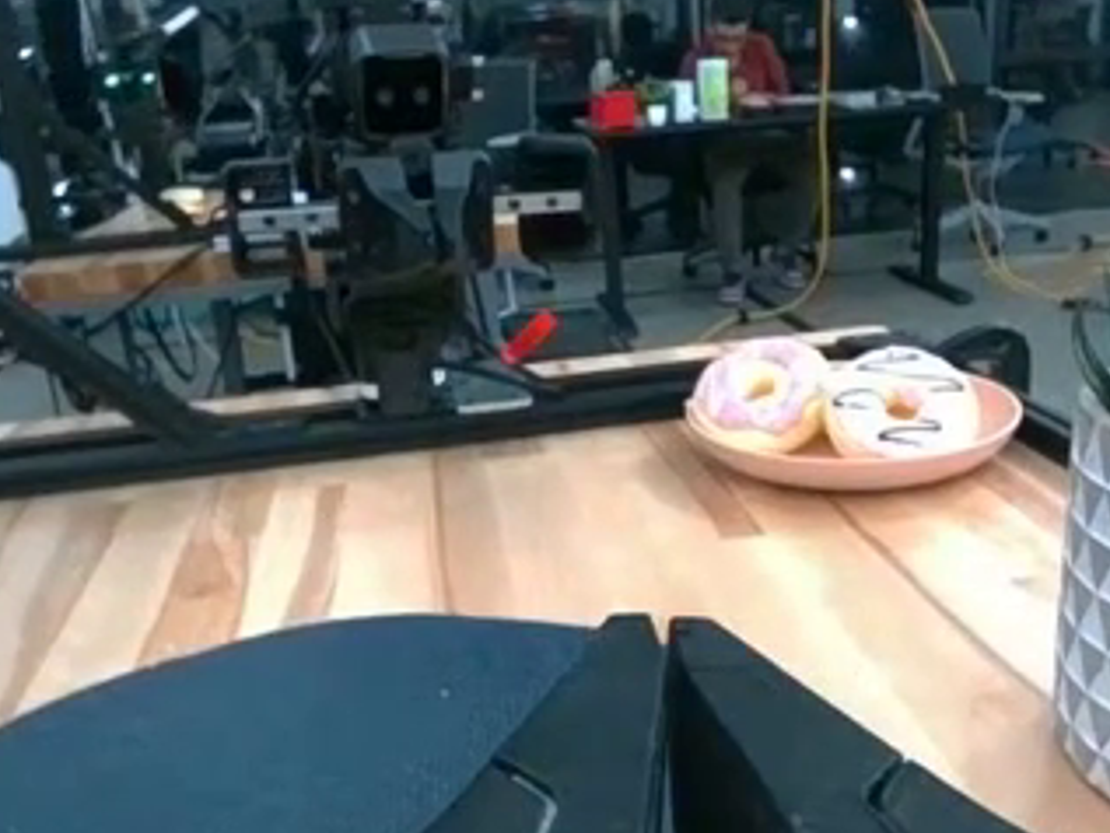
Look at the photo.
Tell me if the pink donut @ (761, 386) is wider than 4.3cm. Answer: Yes
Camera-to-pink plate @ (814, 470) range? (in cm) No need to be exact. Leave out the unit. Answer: 62
